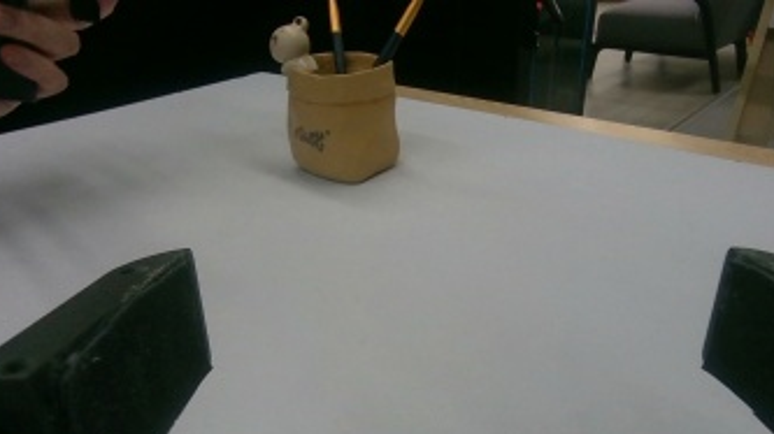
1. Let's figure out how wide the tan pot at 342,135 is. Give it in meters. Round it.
0.08 m.
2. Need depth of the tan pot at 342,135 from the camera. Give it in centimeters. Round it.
35 cm.
